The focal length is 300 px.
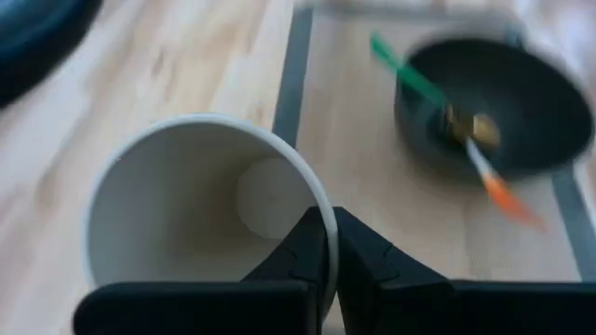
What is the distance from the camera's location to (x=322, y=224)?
8.8 centimetres

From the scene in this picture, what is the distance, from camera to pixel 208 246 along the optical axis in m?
0.14

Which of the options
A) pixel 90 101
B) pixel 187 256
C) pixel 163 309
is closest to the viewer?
pixel 163 309

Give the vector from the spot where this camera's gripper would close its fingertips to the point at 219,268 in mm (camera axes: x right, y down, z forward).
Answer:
(-47, 26, 28)

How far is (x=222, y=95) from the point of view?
342 mm

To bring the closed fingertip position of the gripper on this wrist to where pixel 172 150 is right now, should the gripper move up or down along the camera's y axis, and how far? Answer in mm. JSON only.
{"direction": "up", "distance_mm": 27}

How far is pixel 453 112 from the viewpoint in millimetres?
295

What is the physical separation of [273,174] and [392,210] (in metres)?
0.16

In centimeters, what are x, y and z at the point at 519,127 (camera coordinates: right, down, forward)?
(20.6, -4.0, 28.1)

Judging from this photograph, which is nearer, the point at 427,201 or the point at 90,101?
the point at 427,201

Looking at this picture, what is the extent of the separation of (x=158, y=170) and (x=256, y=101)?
237 mm

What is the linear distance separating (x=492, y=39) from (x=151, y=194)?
1.045ft

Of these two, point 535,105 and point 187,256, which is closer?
point 187,256

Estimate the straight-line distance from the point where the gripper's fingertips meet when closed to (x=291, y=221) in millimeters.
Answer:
55

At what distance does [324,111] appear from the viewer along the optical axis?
33.3cm

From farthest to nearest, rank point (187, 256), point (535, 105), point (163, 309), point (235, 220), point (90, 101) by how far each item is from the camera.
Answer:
1. point (90, 101)
2. point (535, 105)
3. point (235, 220)
4. point (187, 256)
5. point (163, 309)

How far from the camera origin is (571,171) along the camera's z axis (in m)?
0.30

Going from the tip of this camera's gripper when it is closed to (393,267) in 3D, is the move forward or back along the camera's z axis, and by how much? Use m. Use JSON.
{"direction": "back", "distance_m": 0.046}

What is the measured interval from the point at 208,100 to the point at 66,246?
0.19 metres

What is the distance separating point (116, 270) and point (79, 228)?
0.699 feet

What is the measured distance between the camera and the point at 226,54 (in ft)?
1.23

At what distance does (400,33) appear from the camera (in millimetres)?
396

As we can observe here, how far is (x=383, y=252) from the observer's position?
7.0 cm

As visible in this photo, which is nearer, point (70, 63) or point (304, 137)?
point (304, 137)

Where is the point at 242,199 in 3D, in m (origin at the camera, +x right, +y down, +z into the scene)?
(-0.031, 0.016, 0.164)

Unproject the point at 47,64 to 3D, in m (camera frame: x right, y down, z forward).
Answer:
(-0.308, -0.129, 0.363)

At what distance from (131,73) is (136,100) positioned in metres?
0.05
